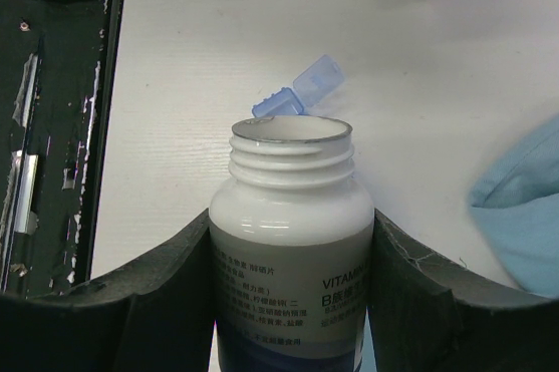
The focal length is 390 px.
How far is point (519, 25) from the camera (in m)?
0.348
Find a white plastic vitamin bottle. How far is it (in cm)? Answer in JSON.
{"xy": [292, 217], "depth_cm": 9.9}
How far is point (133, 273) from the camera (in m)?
0.085
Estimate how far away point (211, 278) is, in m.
0.117
